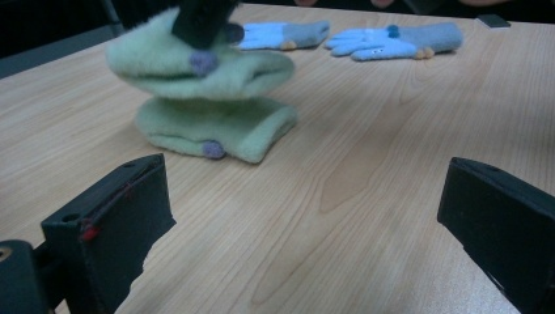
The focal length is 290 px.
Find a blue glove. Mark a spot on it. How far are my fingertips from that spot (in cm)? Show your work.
Where the fingertips would meet: at (301, 176), depth ≈ 11.4 cm
Blue glove: at (394, 42), depth ≈ 30.5 cm
Forward = object depth - fingertip depth = 30.5 - 11.4 = 19.1 cm
Right of the fingertips ≈ 11.6 cm
Down from the fingertips ≈ -13.1 cm
Total distance = √(forward² + right² + down²) = √(19.1² + 11.6² + (-13.1)²) = 25.9 cm
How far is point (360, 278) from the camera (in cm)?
12.9
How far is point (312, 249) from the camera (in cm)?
14.2
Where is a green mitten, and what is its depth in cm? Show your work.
Pixel: (204, 127)
Edges: (140, 130), (287, 130)
Span in the image = 287 - 140 = 147 px
Actual span ≈ 11.0 cm
Depth = focal length · actual span / span in the image = 290 · 11.0 / 147 = 21.7 cm
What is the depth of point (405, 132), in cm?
20.5
